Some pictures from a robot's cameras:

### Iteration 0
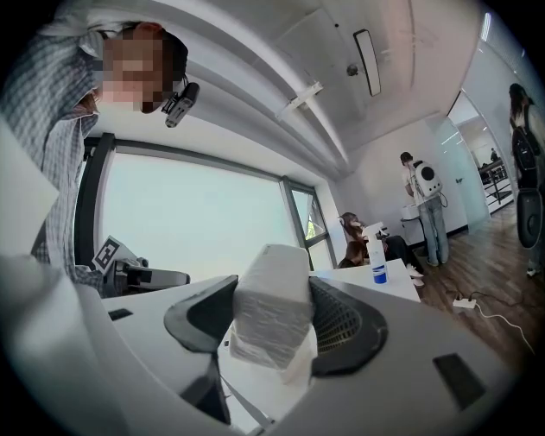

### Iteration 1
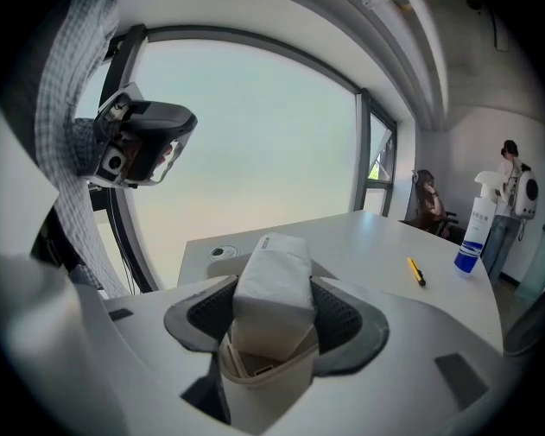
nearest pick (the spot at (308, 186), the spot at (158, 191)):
The spot at (158, 191).
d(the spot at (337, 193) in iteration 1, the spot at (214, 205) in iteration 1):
36.2 inches.
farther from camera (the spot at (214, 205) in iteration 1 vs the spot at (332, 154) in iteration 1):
The spot at (332, 154) in iteration 1.
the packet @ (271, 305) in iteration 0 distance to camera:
3.1 inches.
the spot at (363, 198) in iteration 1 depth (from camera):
40.8 inches.
